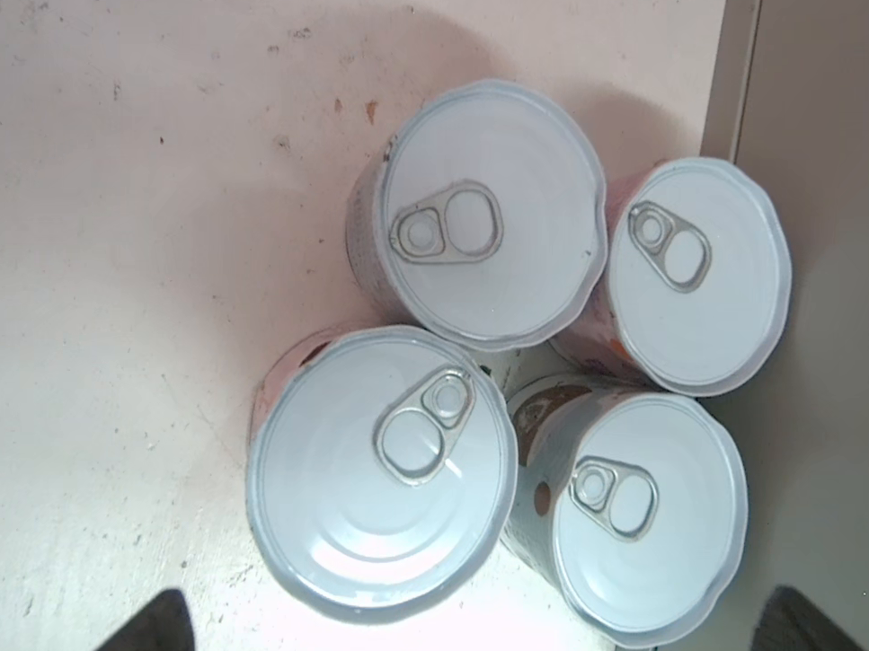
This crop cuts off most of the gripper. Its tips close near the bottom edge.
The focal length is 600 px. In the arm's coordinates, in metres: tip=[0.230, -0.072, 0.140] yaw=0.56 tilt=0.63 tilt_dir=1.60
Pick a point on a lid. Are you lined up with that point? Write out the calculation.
Lid: at (378, 495)
Where the gripper would land if it went straight down: (370, 505)
Error right in the picture ≈ 0.002 m
Error up in the picture ≈ 0.002 m
Picture right, in the arm's axes = (cos(yaw), sin(yaw)) = (cos(0.56), sin(0.56)) = (0.847, 0.531)
Picture up, in the arm's axes = (-sin(yaw), cos(yaw)) = (-0.531, 0.847)
Move = error right * picture right + error up * picture up = 0.002 * (0.847, 0.531) + 0.002 * (-0.531, 0.847) = (0.001, 0.003) m
New position = tip + move = (0.230, -0.072) + (0.001, 0.003) = (0.231, -0.069) m
Length of the move = sqrt(0.001^2 + 0.003^2) = 0.003 m
Lined up (within 0.02 m)? 0.003 < 0.02, so yes
